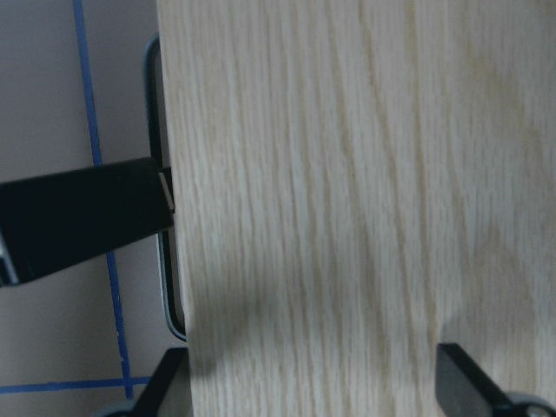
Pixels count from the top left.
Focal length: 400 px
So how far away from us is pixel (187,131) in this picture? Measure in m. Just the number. 0.156
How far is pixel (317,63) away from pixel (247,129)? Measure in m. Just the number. 0.036
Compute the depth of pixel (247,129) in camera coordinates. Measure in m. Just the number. 0.154
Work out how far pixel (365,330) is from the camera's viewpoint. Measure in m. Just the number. 0.159
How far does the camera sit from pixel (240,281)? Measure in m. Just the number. 0.160
